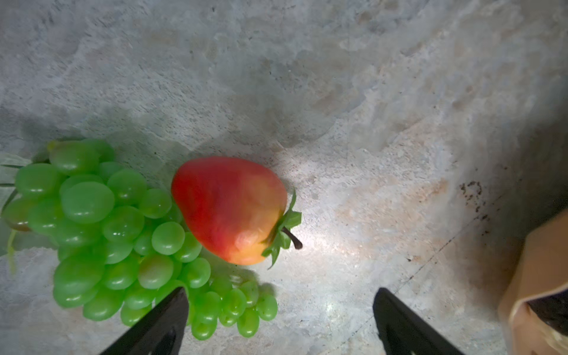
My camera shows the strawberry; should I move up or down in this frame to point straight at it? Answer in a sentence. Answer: It's up.
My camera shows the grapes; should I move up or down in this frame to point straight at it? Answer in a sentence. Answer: It's up.
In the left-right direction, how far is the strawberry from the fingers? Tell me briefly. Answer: Roughly 1.0 inches left.
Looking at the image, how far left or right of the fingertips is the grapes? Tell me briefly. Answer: From here, 3.2 inches left.
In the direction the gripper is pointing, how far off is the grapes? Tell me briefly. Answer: Roughly 0.8 inches ahead of the tips.
